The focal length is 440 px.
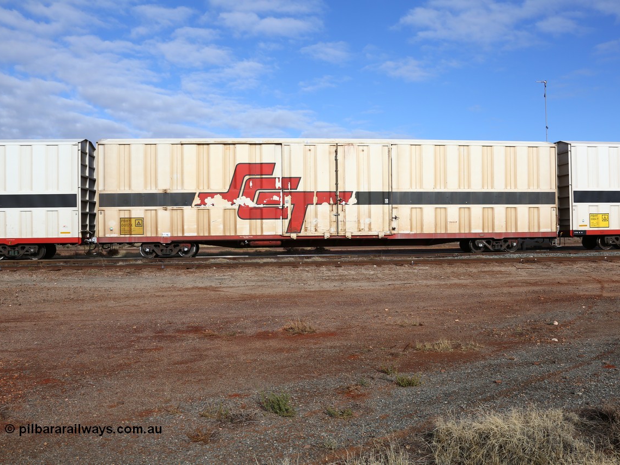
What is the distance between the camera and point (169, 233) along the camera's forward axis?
15.1 meters

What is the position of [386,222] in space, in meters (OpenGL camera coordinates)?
(2.70, 0.35, -15.32)

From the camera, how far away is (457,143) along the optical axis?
51.2ft

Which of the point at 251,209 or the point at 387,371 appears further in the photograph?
the point at 251,209

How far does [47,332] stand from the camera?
6895 mm

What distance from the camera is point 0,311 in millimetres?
8450

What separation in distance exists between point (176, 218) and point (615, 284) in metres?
12.9

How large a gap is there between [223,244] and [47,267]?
537 centimetres

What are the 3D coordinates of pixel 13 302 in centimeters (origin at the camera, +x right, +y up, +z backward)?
(-606, -144, -917)

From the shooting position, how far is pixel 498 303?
335 inches

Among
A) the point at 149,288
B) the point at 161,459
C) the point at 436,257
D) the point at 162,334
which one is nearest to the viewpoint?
the point at 161,459

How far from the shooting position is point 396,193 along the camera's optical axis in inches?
605

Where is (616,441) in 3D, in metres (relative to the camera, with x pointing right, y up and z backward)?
(2.43, -1.66, -3.38)

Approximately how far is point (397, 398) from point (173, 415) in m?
2.14

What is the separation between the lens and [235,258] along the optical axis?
15.6 metres

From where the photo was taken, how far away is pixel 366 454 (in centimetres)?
331

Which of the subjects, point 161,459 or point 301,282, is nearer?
point 161,459

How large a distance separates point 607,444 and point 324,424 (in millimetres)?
2247

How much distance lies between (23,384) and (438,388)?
14.5 feet

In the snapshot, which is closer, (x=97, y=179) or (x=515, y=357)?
(x=515, y=357)

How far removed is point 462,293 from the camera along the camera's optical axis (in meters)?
9.52

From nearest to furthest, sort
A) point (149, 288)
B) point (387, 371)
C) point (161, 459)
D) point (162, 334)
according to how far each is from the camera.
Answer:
1. point (161, 459)
2. point (387, 371)
3. point (162, 334)
4. point (149, 288)

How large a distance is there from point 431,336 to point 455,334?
1.31ft
